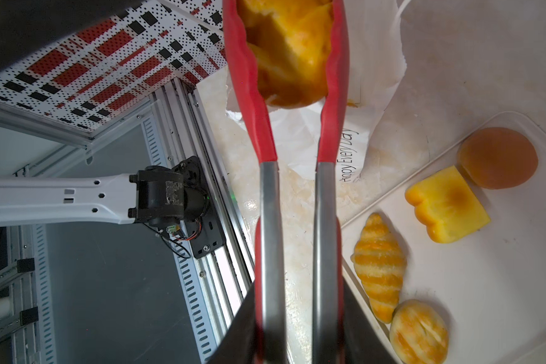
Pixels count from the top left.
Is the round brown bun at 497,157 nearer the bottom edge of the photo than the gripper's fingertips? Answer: no
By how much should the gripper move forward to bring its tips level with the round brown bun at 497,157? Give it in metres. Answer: 0.230m
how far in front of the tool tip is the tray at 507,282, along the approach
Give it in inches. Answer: 6.1in
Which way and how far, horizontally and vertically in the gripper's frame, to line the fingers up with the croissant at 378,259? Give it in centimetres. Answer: right 12.2cm / down 16.0cm
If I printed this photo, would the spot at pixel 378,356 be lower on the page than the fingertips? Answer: yes
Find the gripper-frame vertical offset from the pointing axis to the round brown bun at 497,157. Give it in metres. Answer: down 0.031m
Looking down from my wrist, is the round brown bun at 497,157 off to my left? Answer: no
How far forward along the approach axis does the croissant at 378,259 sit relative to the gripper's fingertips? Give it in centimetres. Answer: 16.7cm
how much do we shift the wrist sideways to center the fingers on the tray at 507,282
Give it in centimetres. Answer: right 31.7cm
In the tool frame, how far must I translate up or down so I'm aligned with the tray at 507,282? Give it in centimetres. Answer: down 19.1cm
